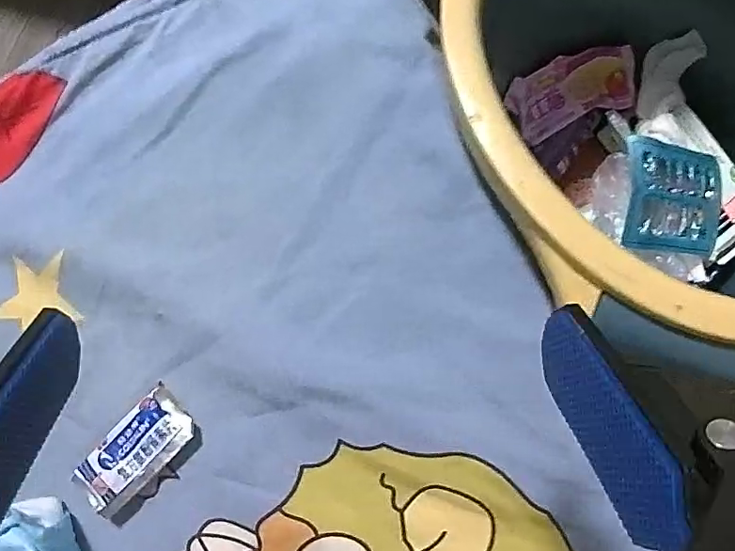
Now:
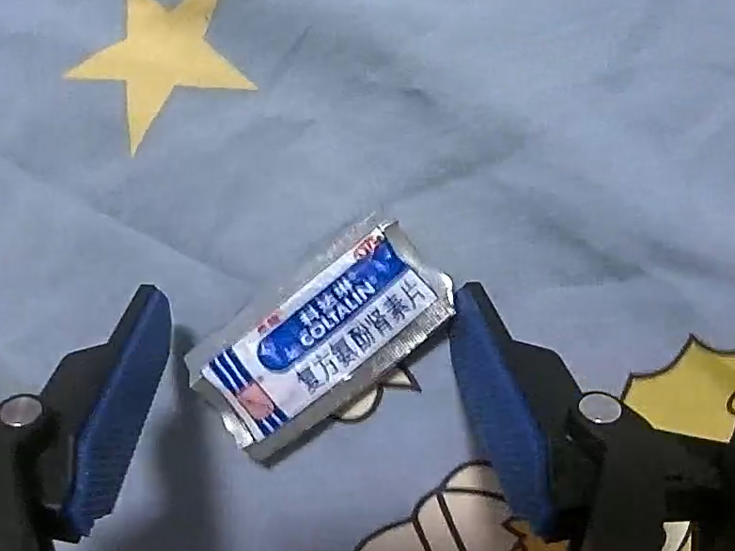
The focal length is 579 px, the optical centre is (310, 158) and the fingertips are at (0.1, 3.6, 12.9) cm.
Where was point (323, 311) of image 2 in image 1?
[127, 437]
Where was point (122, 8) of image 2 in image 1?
[14, 275]
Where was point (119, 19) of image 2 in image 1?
[13, 281]
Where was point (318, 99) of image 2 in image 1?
[115, 324]
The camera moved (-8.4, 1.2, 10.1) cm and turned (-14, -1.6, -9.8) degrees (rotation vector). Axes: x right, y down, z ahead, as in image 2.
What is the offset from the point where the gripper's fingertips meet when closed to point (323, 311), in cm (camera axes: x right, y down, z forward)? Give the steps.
Match in image 1: (127, 437)
Lens distortion: too large to triangulate
Depth by eye: about 11.6 cm
Right of the camera = (x - centre x) * depth / focal length = (323 - 310) * 11.6 / 579 = 0.3 cm
Down from the camera = (y - centre y) * depth / focal length = (311 - 158) * 11.6 / 579 = 3.1 cm
Offset = (right, down, depth) - fingertips = (0.3, 3.1, 11.6) - (0.1, 3.6, 12.9) = (0.2, -0.5, -1.3) cm
Between the fingers? yes
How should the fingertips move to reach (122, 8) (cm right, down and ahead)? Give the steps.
Match in image 1: (14, 275)
Lens distortion: too large to triangulate
Depth by eye: about 15.4 cm
Right of the camera: about -5.3 cm
Down from the camera: about -4.2 cm
Offset = (right, down, depth) - fingertips = (-5.3, -4.2, 15.4) - (0.1, 3.6, 12.9) = (-5.4, -7.8, 2.5) cm
Between the fingers? no
